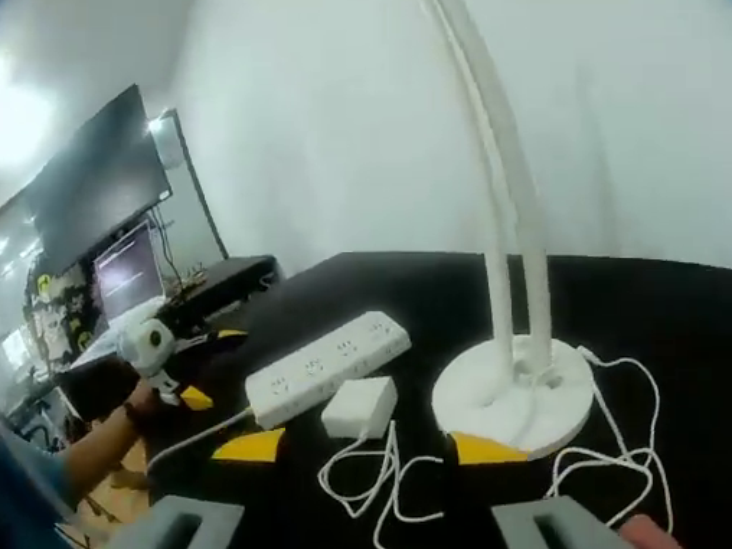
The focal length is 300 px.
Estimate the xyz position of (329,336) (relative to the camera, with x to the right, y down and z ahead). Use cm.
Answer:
(-4.7, 7.9, 38.0)

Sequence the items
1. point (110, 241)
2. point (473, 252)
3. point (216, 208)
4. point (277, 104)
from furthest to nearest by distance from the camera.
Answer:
point (216, 208), point (277, 104), point (110, 241), point (473, 252)

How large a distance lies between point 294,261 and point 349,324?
1.048 meters

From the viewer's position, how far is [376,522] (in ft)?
0.514

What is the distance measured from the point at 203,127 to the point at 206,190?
2.388 feet

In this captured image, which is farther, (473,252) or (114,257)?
(114,257)

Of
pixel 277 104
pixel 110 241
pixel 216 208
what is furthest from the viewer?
pixel 216 208

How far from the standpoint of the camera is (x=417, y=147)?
1.908 feet

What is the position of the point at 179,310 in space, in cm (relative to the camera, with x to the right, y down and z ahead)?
(-89.4, 15.9, 125.5)

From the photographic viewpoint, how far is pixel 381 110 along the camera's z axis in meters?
0.600

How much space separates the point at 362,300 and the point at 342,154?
0.432 meters

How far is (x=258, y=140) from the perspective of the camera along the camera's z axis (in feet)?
3.642

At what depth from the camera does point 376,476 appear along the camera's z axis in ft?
0.649

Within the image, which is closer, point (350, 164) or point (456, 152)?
point (456, 152)

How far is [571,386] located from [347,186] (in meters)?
0.742

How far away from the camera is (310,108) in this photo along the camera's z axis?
0.776 m

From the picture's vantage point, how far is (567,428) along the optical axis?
0.521ft

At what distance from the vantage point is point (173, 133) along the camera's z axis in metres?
2.179

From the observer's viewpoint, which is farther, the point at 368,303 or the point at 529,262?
the point at 368,303

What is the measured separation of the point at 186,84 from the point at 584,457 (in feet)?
8.353

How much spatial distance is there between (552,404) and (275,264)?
151.3cm

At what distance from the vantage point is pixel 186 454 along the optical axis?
27.0 cm

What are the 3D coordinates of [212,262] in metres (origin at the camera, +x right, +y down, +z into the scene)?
(-1.389, -0.122, 2.516)
